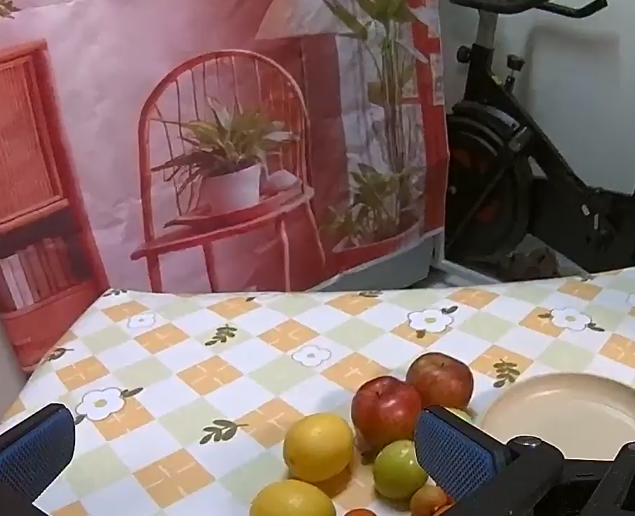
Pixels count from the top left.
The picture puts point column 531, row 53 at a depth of 156.2 centimeters.
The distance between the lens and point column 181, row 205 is 103.2 centimeters.
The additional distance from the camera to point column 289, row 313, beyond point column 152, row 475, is 24.6 centimeters.
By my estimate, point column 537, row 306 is 64.4 centimeters from the camera.
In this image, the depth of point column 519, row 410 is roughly 46.0 centimeters.
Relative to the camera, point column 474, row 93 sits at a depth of 149.7 centimeters.
